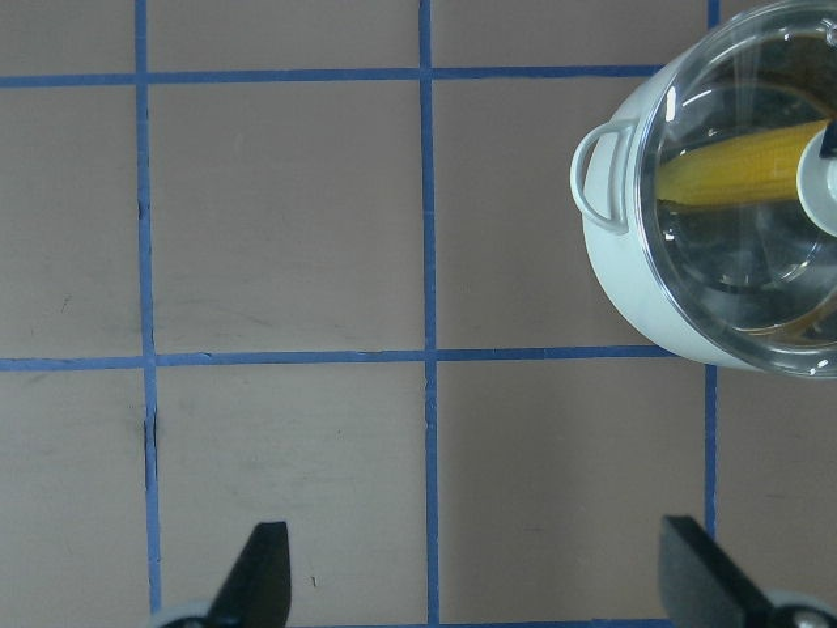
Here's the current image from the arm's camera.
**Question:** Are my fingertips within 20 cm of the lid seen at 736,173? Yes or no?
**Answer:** No.

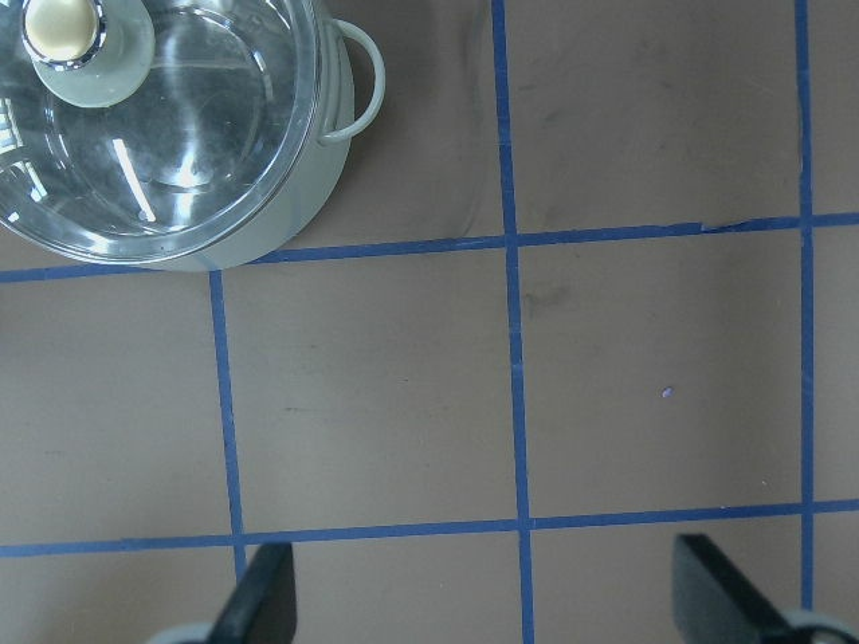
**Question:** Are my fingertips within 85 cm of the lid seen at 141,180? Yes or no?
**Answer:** Yes.

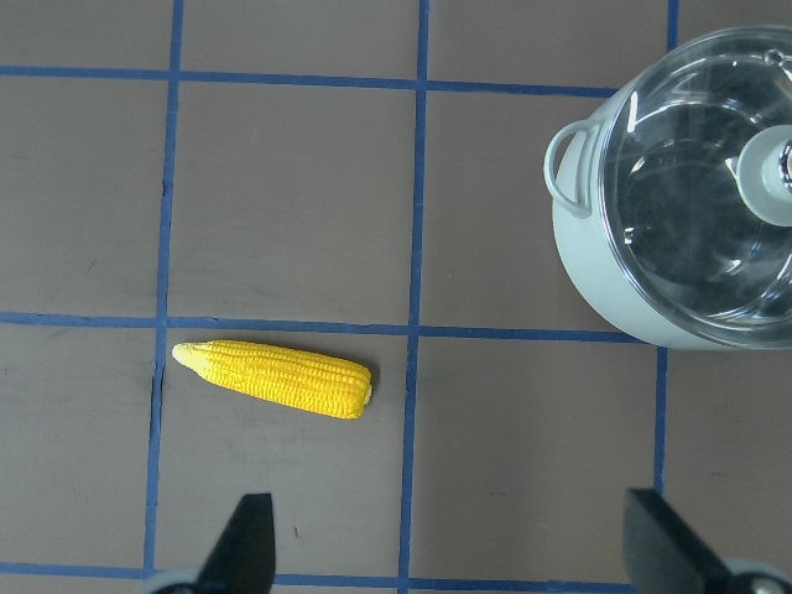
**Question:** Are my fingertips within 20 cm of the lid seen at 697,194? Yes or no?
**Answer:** No.

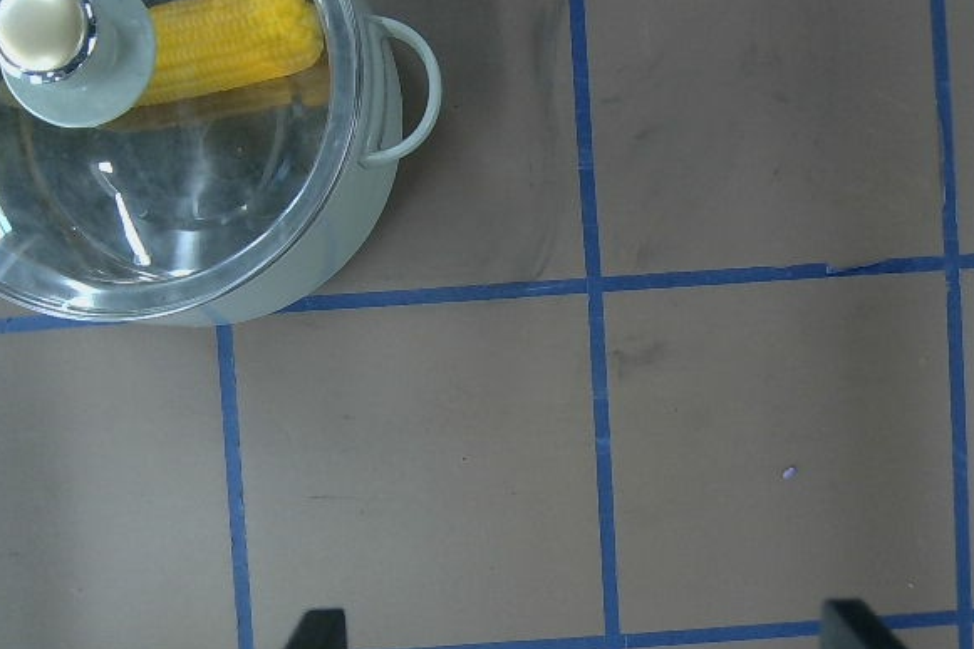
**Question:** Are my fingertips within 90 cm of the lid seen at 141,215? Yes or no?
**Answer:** Yes.

